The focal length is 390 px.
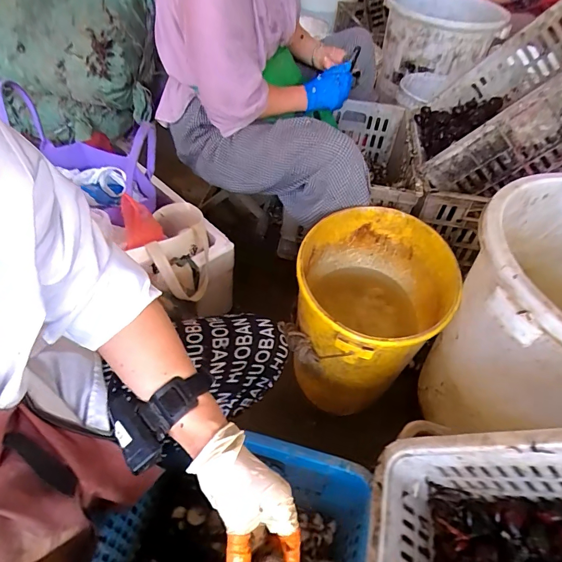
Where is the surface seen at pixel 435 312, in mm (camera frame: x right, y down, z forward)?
(315, 64, 797)

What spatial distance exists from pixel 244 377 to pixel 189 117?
2.441ft

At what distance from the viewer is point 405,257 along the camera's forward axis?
2.844ft

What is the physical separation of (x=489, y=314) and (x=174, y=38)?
948 millimetres

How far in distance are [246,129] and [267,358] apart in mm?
572

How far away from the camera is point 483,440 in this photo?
0.41 metres

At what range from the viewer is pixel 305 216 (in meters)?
0.91

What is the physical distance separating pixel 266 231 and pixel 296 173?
421 mm

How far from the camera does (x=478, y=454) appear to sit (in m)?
0.42

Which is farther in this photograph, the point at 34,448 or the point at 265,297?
the point at 265,297

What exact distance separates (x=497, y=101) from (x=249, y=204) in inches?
29.15

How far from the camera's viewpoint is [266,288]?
125.6 centimetres

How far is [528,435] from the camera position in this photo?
0.39 metres

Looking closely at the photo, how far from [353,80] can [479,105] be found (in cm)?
33.6

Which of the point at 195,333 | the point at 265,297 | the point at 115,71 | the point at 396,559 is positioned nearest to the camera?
the point at 396,559

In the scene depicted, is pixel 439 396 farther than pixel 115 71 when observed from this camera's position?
No

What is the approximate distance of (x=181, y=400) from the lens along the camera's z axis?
36.6 cm

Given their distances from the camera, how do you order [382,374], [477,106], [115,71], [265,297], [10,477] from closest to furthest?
1. [10,477]
2. [382,374]
3. [477,106]
4. [265,297]
5. [115,71]

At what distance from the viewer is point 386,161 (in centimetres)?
131.5

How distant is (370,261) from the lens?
925mm

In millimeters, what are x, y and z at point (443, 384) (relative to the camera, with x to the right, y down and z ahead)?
(307, 195, 739)

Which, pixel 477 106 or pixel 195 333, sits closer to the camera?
pixel 195 333

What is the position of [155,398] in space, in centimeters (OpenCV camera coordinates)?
(-11.9, 11.1, 37.0)
